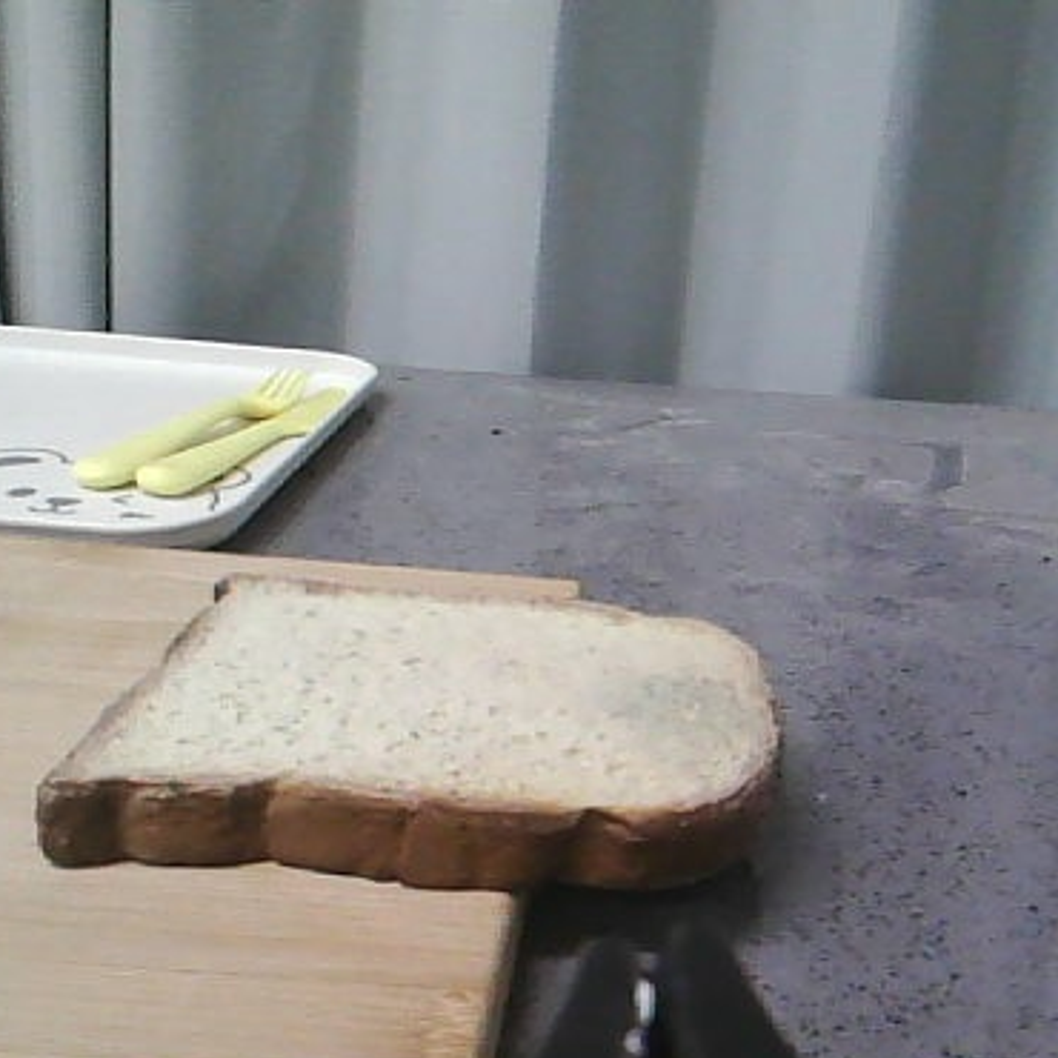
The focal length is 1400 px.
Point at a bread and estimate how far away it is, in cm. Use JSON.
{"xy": [424, 742], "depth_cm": 28.6}
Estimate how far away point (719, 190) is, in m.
0.724
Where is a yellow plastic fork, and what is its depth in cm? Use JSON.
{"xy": [112, 464], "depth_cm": 51.0}
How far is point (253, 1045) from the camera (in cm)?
22.1
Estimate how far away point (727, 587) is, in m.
0.470
